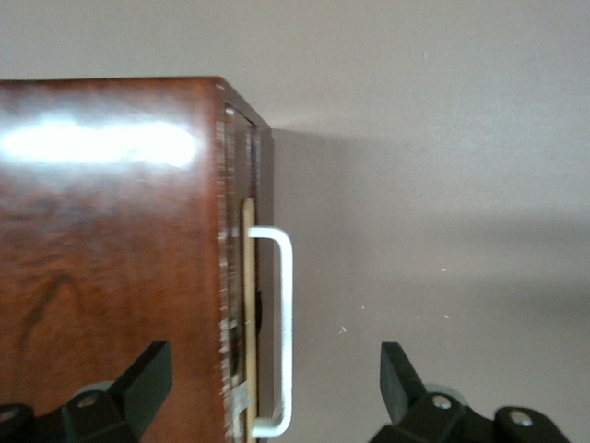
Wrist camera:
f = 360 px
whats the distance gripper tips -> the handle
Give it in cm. 15.4
